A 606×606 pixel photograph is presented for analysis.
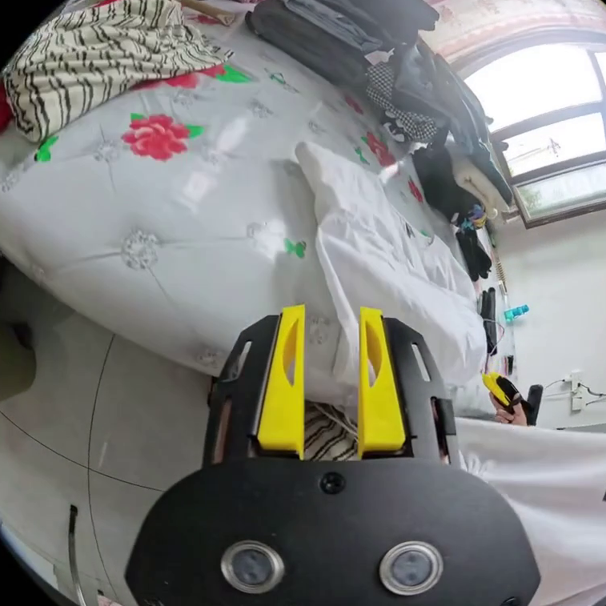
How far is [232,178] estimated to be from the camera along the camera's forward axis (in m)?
0.222

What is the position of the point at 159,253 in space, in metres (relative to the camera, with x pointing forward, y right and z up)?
(0.165, -0.119, 0.040)

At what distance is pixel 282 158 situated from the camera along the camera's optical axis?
27.2cm

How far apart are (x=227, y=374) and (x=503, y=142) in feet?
8.041

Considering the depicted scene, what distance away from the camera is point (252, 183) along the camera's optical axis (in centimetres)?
23.6

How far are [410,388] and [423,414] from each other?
0.44 inches

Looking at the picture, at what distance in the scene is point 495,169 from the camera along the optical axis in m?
0.463

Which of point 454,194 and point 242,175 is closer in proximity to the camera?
point 242,175

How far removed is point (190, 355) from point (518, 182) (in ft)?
8.834

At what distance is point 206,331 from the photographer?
185 millimetres

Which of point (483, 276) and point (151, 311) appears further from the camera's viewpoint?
point (483, 276)

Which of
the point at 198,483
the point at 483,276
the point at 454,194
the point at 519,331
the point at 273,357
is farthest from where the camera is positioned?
the point at 519,331

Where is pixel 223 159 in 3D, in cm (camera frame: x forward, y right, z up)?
(21.9, -9.4, 15.9)

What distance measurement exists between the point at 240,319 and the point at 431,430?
0.173 meters

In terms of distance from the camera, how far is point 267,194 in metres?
0.245

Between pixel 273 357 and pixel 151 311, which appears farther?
pixel 151 311

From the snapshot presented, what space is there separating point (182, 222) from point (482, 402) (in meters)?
1.019

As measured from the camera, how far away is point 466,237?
71.1 cm

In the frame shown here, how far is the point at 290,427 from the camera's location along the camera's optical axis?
65 mm

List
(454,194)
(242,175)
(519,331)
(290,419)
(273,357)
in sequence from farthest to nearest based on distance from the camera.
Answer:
1. (519,331)
2. (454,194)
3. (242,175)
4. (273,357)
5. (290,419)

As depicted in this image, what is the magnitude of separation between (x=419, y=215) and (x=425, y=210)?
0.078m

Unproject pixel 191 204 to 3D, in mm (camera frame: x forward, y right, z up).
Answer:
(188, -106, 91)

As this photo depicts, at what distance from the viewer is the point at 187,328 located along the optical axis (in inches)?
7.01
